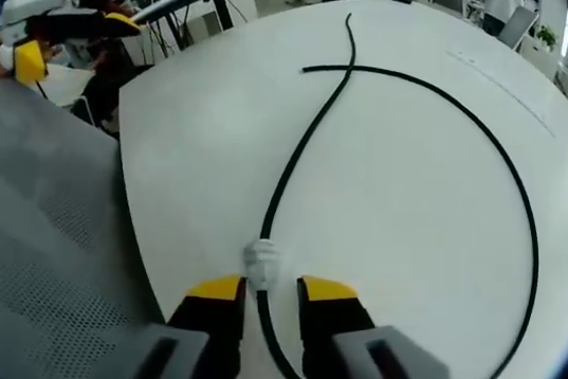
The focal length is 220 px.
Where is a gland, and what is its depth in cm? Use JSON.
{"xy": [261, 263], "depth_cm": 13.6}
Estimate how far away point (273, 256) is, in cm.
14.1
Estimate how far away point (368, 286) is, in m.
0.12
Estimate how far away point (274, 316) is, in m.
0.12
